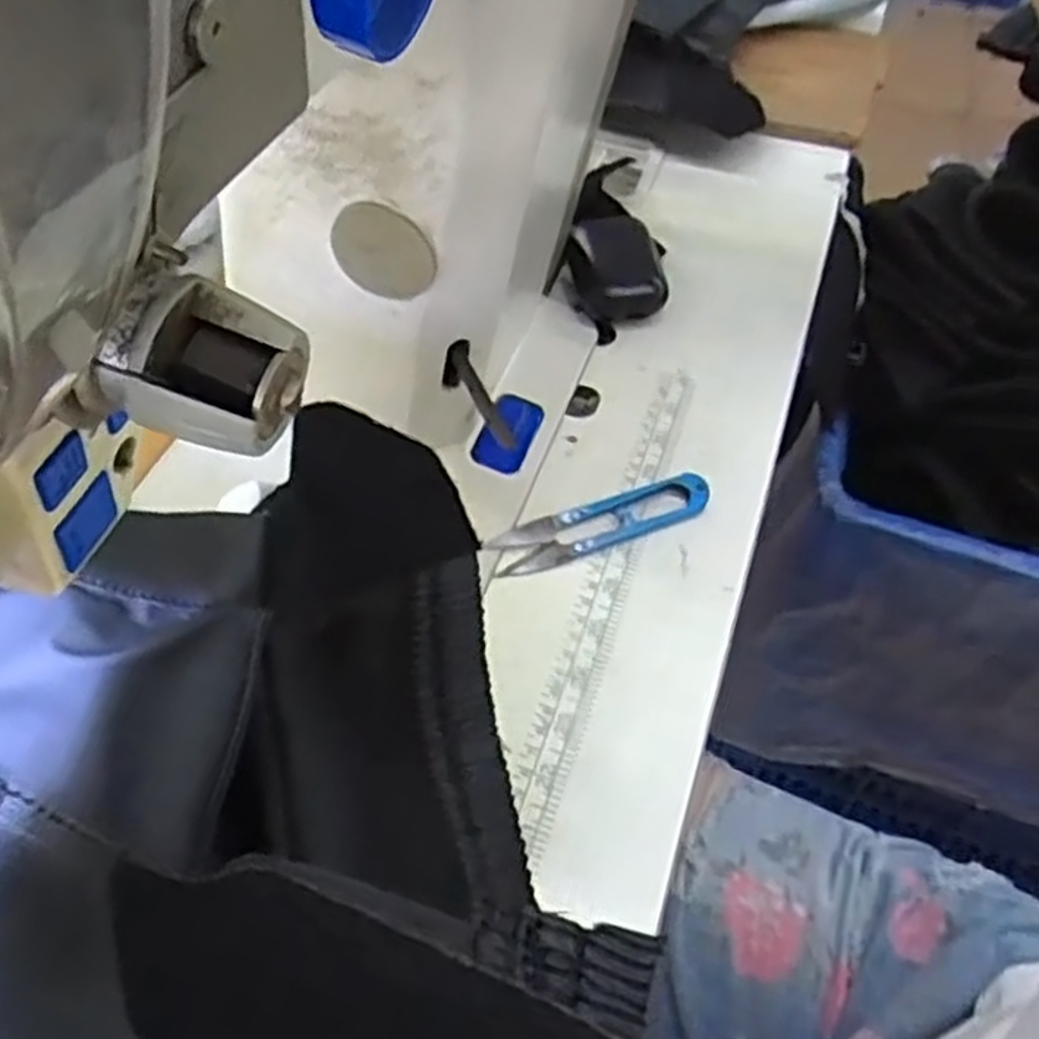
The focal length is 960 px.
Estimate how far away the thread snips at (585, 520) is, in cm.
48.8
